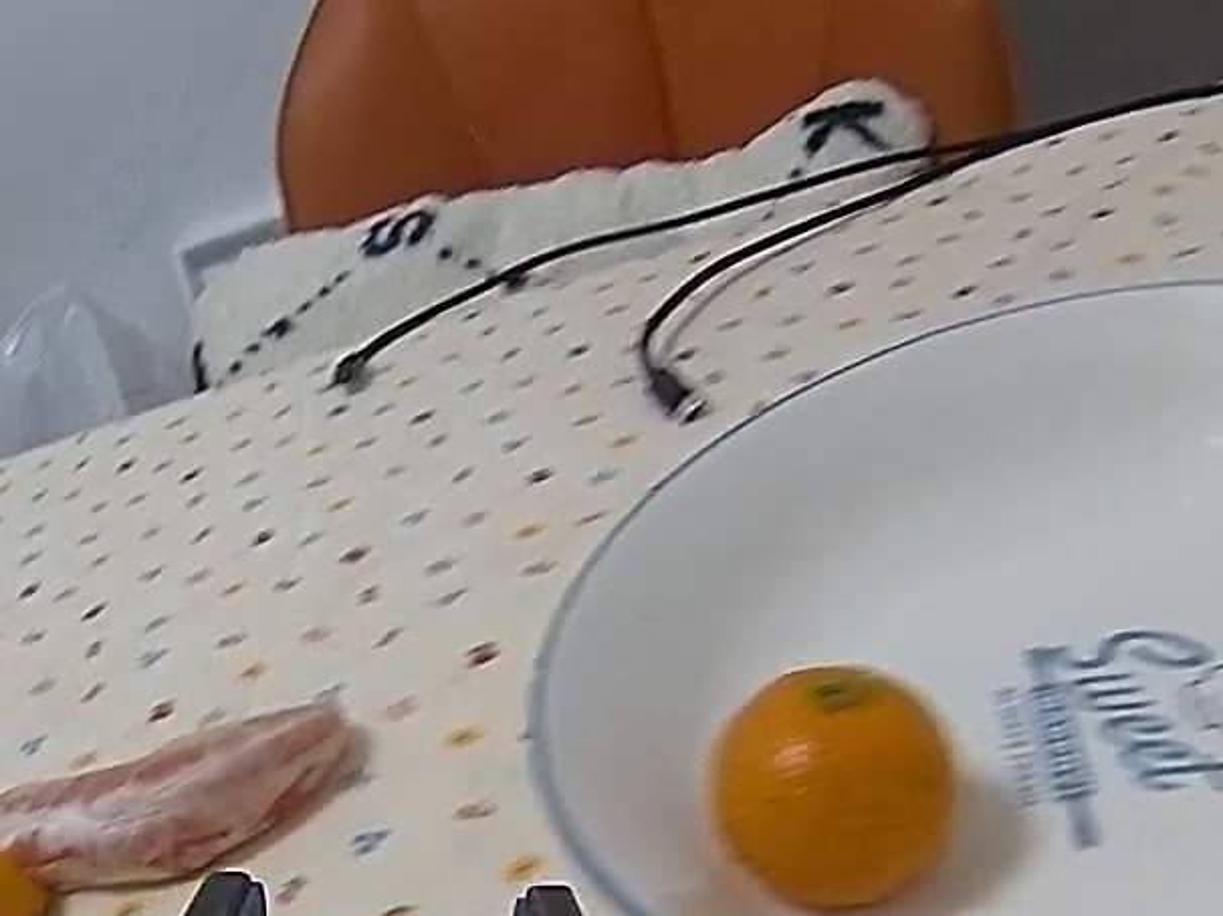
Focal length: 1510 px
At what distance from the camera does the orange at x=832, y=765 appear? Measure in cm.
~21.3 centimeters

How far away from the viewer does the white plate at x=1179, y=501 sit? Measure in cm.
~27.4 centimeters

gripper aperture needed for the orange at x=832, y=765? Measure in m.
~0.037 meters

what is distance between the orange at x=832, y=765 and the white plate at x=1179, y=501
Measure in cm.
~11.9 centimeters

